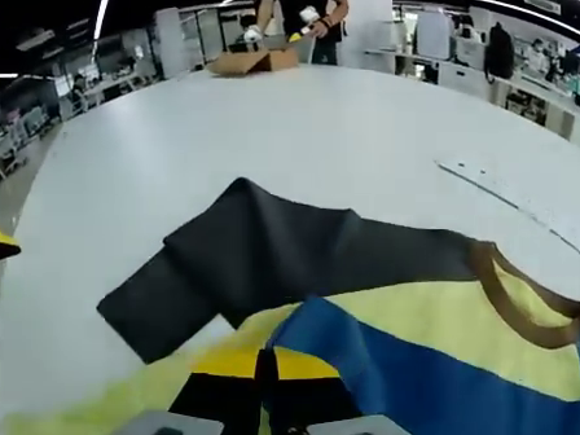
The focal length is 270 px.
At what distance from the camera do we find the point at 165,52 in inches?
163.75

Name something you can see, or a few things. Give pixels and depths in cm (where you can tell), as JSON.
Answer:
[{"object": "pale strip", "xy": [523, 215]}, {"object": "grey sleeve", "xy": [224, 264], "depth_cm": 20.9}, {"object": "brown collar", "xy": [515, 297]}, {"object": "blue panel", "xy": [443, 389], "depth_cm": 11.6}, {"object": "cardboard box", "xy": [256, 61], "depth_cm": 95.8}]

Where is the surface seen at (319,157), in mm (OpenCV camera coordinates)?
(40, -80, 360)

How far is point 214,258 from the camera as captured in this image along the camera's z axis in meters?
0.215

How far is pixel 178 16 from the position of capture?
12.866ft

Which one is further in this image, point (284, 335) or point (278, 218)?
point (278, 218)

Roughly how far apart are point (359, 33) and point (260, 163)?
8.808ft

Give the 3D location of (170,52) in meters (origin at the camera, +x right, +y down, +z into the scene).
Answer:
(-2.209, -3.202, 4.212)

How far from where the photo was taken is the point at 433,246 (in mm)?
216

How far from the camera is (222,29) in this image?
14.424ft

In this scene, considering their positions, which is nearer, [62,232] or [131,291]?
[131,291]

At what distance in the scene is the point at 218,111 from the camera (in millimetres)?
582

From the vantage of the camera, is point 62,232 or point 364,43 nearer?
point 62,232

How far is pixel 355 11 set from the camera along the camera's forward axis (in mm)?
2126

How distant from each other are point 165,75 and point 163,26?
1.049 m

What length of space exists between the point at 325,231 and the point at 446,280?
11.2 cm

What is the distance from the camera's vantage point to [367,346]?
148mm

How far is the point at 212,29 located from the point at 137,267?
575.5cm
